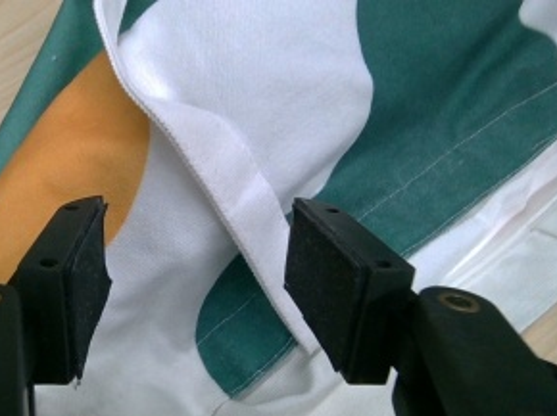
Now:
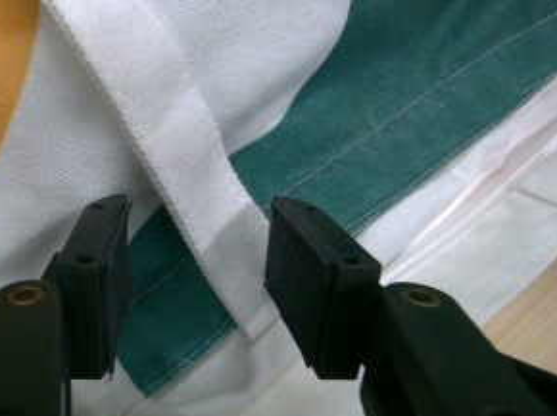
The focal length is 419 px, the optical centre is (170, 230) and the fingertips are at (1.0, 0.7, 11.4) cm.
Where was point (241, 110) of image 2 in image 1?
[293, 184]
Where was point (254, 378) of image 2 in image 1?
[312, 385]
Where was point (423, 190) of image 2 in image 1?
[448, 234]
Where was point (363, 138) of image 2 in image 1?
[393, 195]
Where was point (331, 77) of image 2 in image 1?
[362, 151]
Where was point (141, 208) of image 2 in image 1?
[224, 258]
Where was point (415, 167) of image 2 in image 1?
[439, 216]
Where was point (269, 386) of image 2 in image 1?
[328, 391]
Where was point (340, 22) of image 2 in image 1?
[365, 115]
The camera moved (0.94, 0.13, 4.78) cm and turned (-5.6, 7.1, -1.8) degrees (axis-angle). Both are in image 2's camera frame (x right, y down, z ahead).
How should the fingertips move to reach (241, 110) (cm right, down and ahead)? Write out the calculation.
In image 1: (293, 184)
Lens distortion: small
With the camera's turn undone = (293, 184) rotated by (5.6, -7.1, 1.8) degrees = (242, 147)
Disparity in y = 147 − 110 = 37 px
Pixels from centre = 147 − 230 = -83 px
Depth = (focal length × move down − pixels from centre × move ahead) ÷ disparity = (419 × 0.13 − (-83) × 4.78) ÷ 37 = (54.47 − (-396.74)) ÷ 37 = 451.21 ÷ 37 = 12.2 cm
Right of the camera = (x − centre x) × depth ÷ focal length = (241 − 170) × 12.2 ÷ 419 = 2.1 cm
Down from the camera = (y − centre y) × depth ÷ focal length = (110 − 230) × 12.2 ÷ 419 = -3.5 cm
From the fingertips = (right, down, depth) − fingertips = (2.1, -3.5, 12.2) − (1.0, 0.7, 11.4) = (1.1, -4.2, 0.8) cm
Between the fingers? no
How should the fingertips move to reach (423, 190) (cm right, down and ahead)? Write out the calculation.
In image 1: (448, 234)
Lens distortion: small
With the camera's turn undone = (448, 234) rotated by (5.6, -7.1, 1.8) degrees = (380, 201)
Disparity in x = 380 − 423 = -43 px
Pixels from centre = 380 − 170 = 210 px
Depth = (focal length × move right − pixels from centre × move ahead) ÷ disparity = (419 × 0.94 − 210 × 4.78) ÷ (-43) = (393.86 − 1003.8) ÷ (-43) = -609.94 ÷ (-43) = 14.2 cm
Right of the camera = (x − centre x) × depth ÷ focal length = (423 − 170) × 14.2 ÷ 419 = 8.6 cm
Down from the camera = (y − centre y) × depth ÷ focal length = (190 − 230) × 14.2 ÷ 419 = -1.4 cm
From the fingertips = (right, down, depth) − fingertips = (8.6, -1.4, 14.2) − (1.0, 0.7, 11.4) = (7.6, -2.1, 2.8) cm
Between the fingers? no
